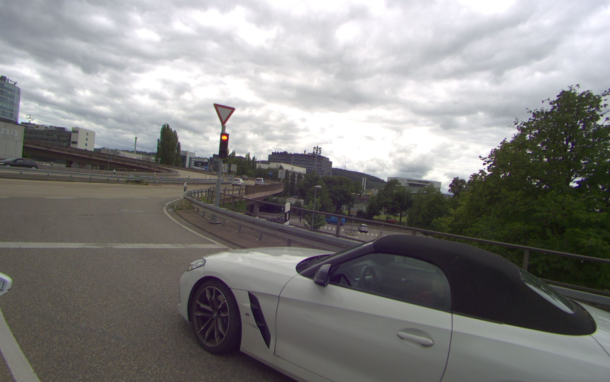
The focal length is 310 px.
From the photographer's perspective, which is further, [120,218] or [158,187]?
[158,187]

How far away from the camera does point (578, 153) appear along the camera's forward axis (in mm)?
13693

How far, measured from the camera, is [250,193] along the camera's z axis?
36471 millimetres

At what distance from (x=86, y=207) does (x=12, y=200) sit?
2.32 meters

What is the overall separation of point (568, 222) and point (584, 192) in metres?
3.71

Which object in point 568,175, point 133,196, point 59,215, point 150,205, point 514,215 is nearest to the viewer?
point 59,215

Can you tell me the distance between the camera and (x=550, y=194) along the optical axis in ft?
49.5

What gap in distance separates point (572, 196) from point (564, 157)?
183 cm

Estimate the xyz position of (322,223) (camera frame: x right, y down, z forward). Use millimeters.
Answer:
(2112, 2939, 40035)

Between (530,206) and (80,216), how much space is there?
1781 centimetres

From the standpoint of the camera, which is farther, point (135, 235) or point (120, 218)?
point (120, 218)

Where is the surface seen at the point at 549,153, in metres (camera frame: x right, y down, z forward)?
(10.83, -1.99, 14.00)

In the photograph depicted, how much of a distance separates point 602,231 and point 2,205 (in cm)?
2103

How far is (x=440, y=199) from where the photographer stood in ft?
170

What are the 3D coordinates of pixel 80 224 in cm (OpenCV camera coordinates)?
(-622, 65, 865)

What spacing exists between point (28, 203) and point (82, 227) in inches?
211

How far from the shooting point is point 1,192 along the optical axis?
13622 mm

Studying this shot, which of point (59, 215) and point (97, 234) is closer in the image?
point (97, 234)

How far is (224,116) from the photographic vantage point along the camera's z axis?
1187 cm

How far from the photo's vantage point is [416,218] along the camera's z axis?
6116cm

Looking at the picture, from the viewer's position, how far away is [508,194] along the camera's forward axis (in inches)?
570

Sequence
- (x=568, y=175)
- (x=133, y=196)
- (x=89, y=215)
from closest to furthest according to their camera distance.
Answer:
(x=89, y=215)
(x=568, y=175)
(x=133, y=196)

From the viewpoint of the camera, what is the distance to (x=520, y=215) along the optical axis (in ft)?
48.6
